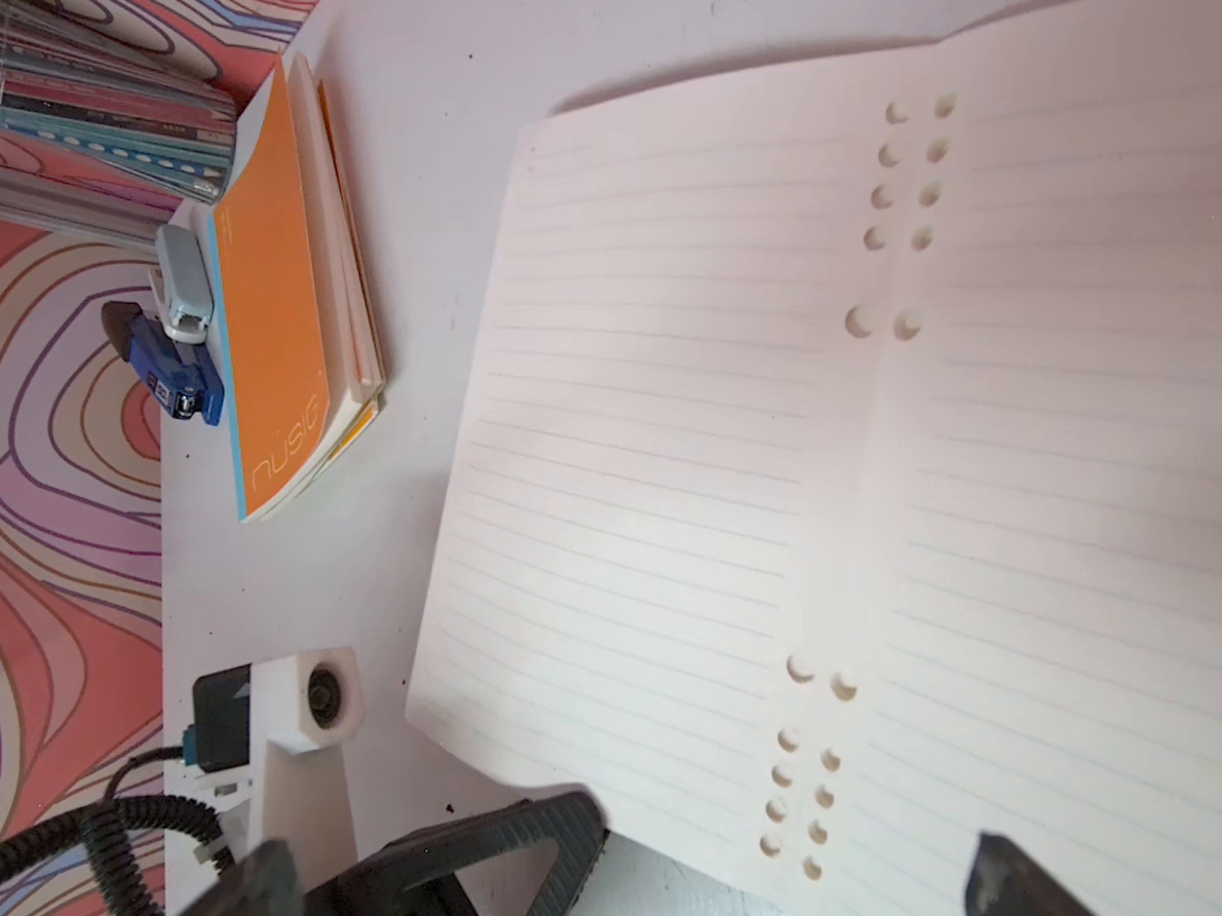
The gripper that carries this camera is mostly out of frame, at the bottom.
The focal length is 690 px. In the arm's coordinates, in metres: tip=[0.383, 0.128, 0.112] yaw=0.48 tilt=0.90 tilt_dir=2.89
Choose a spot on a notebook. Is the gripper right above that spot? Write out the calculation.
Notebook: at (1057, 463)
Spot straight below the gripper: (924, 742)
Gap right in the picture ≈ 0.031 m
Gap up in the picture ≈ 0.062 m
Picture right, in the arm's axes = (cos(yaw), sin(yaw)) = (cos(0.48), sin(0.48)) = (0.887, 0.462)
Picture up, in the arm's axes = (-sin(yaw), cos(yaw)) = (-0.462, 0.887)
Move = gap right · picture right + gap up · picture up = 0.031 · (0.887, 0.462) + 0.062 · (-0.462, 0.887) = (-0.001, 0.069) m
Target = tip + move = (0.383, 0.128) + (-0.001, 0.069) = (0.382, 0.197) m
Length of the move = √((-0.001)² + 0.069²) = 0.069 m
Lined up (within 0.02 m)? 0.069 ≥ 0.02, so no
